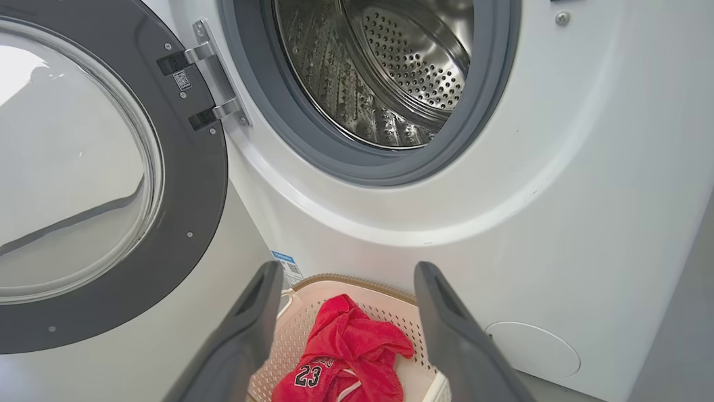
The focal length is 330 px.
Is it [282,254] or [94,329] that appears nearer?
[94,329]

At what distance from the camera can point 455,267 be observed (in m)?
0.385

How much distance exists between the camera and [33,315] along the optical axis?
37.0 centimetres

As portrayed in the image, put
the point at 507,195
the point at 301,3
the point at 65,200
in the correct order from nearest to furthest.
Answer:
the point at 507,195
the point at 65,200
the point at 301,3

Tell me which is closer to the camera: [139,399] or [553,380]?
[553,380]

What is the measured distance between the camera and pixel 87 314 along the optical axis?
403 mm

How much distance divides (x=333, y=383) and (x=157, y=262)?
0.939 ft

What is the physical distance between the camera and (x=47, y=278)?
38.1 cm

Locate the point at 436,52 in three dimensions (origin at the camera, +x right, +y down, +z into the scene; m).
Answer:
(0.134, -0.252, 0.584)

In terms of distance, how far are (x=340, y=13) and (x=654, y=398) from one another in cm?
71.1

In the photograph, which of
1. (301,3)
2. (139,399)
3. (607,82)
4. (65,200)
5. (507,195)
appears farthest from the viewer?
(139,399)

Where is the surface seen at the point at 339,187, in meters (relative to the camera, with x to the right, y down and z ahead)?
(-0.024, -0.017, 0.446)

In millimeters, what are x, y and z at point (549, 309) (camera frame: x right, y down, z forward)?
(197, 112, 344)

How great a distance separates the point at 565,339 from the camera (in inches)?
13.90

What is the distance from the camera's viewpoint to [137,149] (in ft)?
1.278

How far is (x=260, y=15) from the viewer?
404 mm

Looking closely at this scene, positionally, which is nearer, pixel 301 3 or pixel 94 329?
pixel 94 329

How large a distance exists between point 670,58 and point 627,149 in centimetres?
5.9

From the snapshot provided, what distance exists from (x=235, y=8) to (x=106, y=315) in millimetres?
424

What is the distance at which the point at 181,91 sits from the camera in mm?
401

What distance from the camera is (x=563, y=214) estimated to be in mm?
281

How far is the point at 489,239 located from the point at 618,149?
136 millimetres

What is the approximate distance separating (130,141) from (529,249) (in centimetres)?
45.4
